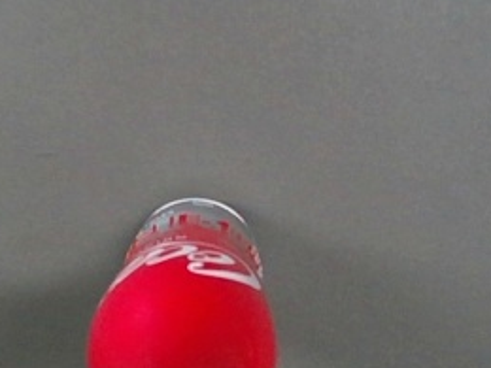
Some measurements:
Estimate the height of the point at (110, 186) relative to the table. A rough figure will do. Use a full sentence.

Measured up from the table, the point at (110, 186) is at 0.00 meters.

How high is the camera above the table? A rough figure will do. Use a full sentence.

The camera is 0.29 meters above the table.

